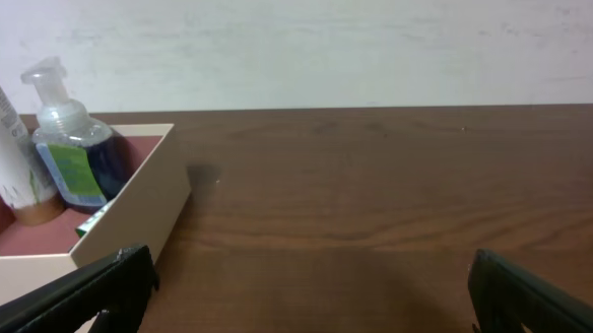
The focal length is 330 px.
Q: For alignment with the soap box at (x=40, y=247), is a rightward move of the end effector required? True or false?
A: false
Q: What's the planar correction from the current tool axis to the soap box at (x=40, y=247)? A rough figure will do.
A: 0.27 m to the left, then 0.15 m down
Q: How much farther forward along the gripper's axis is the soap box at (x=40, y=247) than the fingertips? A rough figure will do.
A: about 0.19 m
